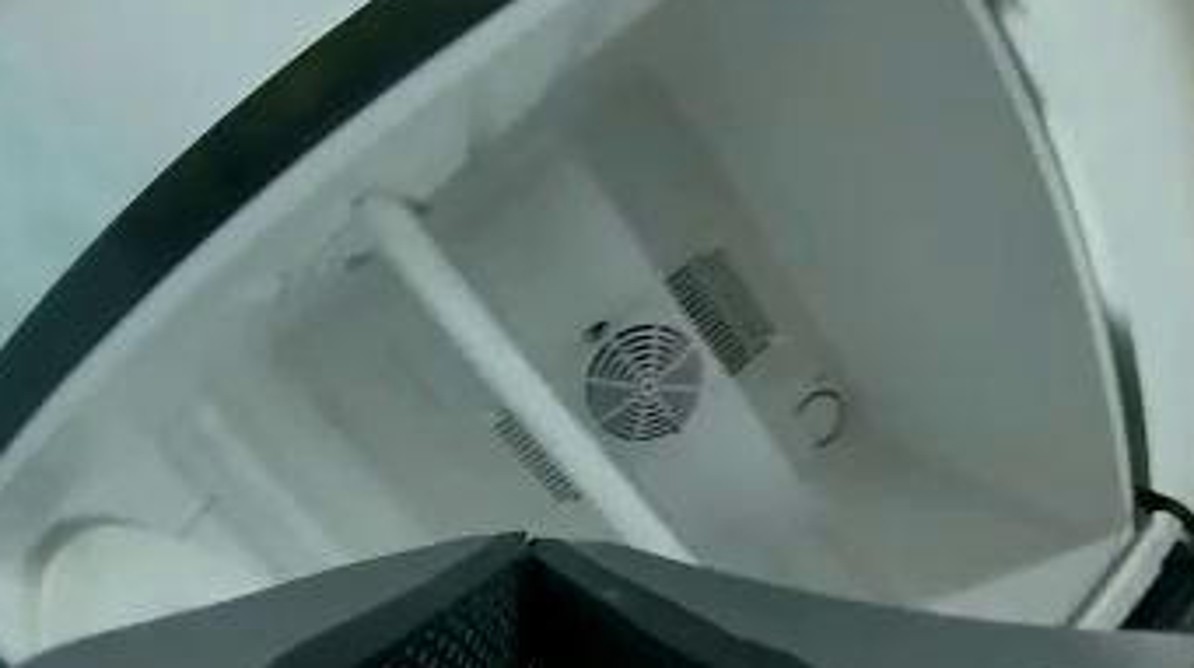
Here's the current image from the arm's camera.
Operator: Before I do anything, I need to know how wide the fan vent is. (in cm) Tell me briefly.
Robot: The width across the fan vent works out to 8.1 cm.
